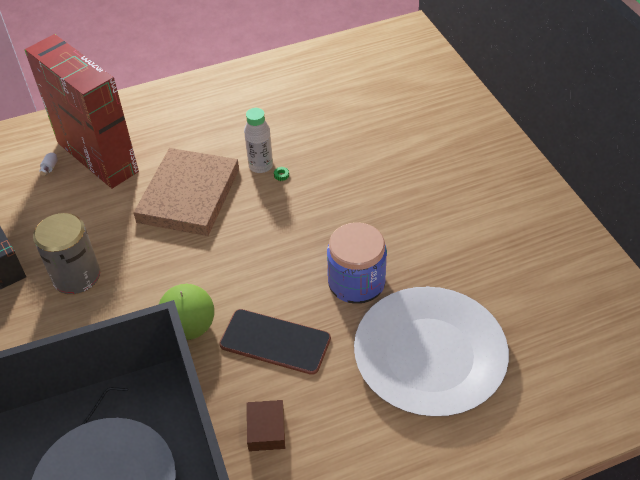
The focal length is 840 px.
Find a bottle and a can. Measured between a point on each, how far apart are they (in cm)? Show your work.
Bottle: at (258, 141), depth: about 138.4 cm
Can: at (67, 253), depth: about 120.6 cm
Difference in the image plane: about 31.8 cm
Depth difference = 138.4 - 120.6 = 17.8 cm
Straight-line distance = sqrt(difference in the image plane^2 + depth difference^2) = sqrt(31.8^2 + 17.8^2) = 36.4 cm
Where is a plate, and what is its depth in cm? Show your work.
Location: (431, 351)
Edges: (355, 351), (507, 351)
Size in the image = 507 - 355 = 152 px
Actual size: about 21.1 cm
Depth = focal length * actual size / size in the image = 840 * 21.1 / 152 = 116.6 cm
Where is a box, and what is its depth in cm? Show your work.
Location: (187, 191)
Edges: (150, 184), (225, 198)
Size in the image = sqrt((225 - 150)^2 + (198 - 184)^2) = 76 px
Actual size: about 13.0 cm
Depth = focal length * actual size / size in the image = 840 * 13.0 / 76 = 143.7 cm
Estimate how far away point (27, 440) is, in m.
1.117
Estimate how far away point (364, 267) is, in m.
1.188
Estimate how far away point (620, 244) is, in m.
1.309
